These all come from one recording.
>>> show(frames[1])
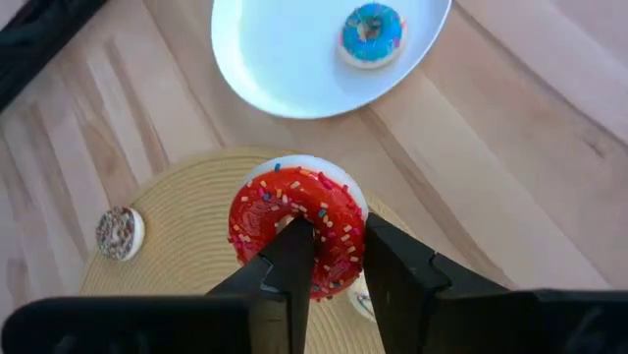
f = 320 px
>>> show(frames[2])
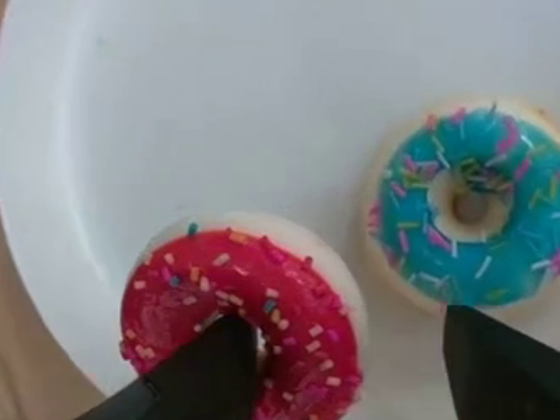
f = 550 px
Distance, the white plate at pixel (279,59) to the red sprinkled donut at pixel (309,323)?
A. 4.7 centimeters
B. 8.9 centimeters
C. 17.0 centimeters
B. 8.9 centimeters
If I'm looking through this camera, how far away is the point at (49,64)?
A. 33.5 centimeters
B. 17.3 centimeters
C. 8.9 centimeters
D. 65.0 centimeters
B. 17.3 centimeters
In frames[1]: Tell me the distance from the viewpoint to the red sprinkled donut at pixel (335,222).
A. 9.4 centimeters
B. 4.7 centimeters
A. 9.4 centimeters
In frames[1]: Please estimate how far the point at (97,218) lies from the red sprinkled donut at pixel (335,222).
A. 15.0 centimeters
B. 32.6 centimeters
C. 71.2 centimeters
B. 32.6 centimeters
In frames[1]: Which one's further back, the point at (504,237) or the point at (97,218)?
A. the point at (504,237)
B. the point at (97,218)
B. the point at (97,218)
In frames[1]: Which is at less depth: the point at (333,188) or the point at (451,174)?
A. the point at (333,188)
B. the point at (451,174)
A. the point at (333,188)
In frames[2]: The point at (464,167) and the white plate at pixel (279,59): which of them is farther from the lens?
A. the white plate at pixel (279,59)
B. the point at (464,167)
A. the white plate at pixel (279,59)
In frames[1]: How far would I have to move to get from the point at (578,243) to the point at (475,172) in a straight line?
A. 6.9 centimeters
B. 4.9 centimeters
A. 6.9 centimeters
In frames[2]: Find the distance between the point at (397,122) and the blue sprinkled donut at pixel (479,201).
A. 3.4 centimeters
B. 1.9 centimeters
A. 3.4 centimeters
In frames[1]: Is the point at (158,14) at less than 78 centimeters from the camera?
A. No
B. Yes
B. Yes
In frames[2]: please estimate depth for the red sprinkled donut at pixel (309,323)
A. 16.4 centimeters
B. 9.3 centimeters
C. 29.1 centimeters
B. 9.3 centimeters
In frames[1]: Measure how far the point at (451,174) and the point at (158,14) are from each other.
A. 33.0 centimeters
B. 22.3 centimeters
A. 33.0 centimeters
